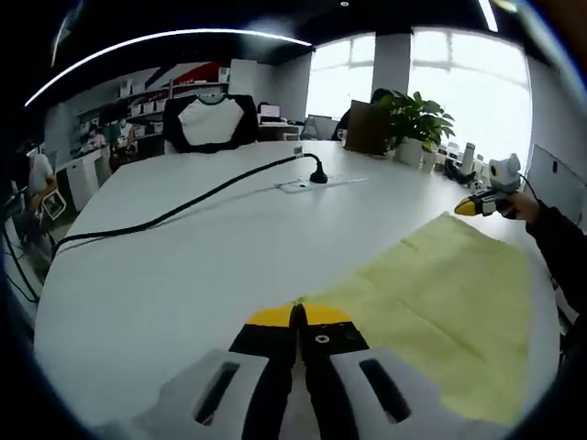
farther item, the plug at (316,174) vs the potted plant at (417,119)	the potted plant
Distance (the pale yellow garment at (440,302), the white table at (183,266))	24.7 cm
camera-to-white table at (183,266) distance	15.9 cm
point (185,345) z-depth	9.3 cm
